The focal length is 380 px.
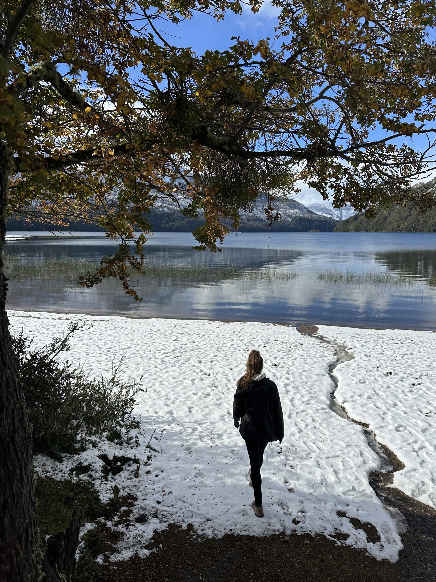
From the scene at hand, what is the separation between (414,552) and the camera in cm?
501

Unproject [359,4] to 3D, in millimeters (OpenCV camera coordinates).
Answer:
(957, -1939, 2556)

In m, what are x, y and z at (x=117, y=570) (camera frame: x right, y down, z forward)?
(-1.18, 3.26, 4.39)

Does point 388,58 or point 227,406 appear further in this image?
point 227,406

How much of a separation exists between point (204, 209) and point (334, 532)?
4756 mm

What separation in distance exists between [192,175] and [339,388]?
794cm

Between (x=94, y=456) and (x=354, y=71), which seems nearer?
(x=354, y=71)

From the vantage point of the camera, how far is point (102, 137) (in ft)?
16.6

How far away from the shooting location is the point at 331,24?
10.3ft

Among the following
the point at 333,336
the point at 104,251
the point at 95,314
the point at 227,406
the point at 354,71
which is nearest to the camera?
the point at 354,71

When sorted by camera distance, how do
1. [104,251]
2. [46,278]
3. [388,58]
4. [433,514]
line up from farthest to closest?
[104,251] > [46,278] > [433,514] > [388,58]

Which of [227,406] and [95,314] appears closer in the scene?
[227,406]

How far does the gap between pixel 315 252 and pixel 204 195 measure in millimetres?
75069

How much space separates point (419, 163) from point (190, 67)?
266cm

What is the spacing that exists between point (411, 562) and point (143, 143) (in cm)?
619

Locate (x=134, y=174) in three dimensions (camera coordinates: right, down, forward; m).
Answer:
(-1.07, -1.49, 4.82)

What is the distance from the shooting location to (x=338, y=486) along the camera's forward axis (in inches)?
248

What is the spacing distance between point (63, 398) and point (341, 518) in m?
5.26

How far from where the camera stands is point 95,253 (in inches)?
2551

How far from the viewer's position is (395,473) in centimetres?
680

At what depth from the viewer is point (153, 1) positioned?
415cm

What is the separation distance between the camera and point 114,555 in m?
4.62

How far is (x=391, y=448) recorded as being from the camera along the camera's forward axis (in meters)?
7.54
